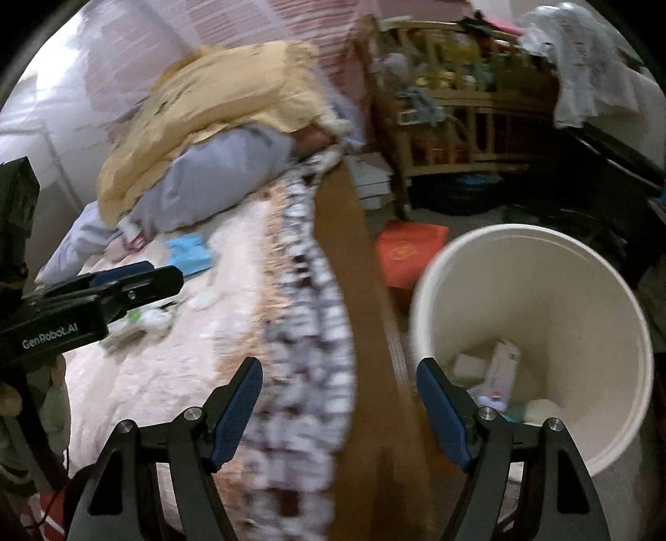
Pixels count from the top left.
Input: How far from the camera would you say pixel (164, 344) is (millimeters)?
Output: 250 millimeters
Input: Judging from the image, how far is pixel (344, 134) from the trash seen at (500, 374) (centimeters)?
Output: 50.5 centimeters
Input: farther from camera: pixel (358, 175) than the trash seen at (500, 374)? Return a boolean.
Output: True
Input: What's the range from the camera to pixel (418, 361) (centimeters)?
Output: 17.3 centimeters
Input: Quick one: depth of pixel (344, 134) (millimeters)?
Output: 432 millimeters
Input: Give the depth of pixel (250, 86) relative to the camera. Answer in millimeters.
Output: 322 millimeters
